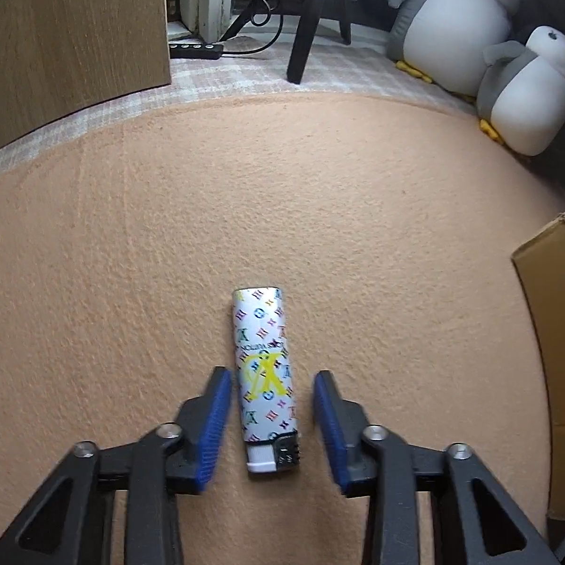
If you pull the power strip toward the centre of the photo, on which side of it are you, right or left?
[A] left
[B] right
[B]
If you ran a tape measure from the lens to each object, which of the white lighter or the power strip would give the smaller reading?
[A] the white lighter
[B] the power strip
[A]
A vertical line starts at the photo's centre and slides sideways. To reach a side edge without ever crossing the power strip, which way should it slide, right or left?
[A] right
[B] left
[A]
